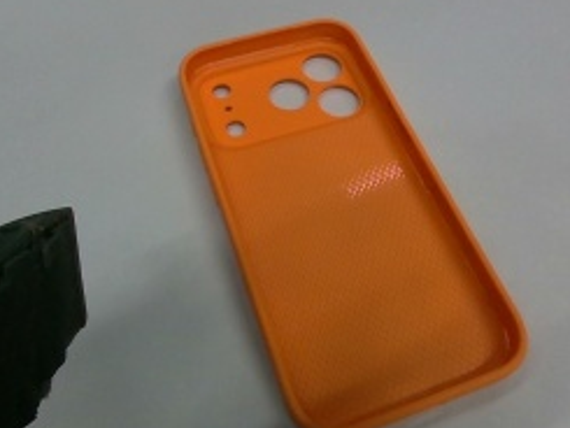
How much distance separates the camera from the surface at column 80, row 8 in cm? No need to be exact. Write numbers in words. Twenty-three centimetres
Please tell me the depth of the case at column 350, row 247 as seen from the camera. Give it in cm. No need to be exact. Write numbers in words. Seventeen centimetres
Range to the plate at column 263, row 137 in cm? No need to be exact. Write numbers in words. Plate not visible
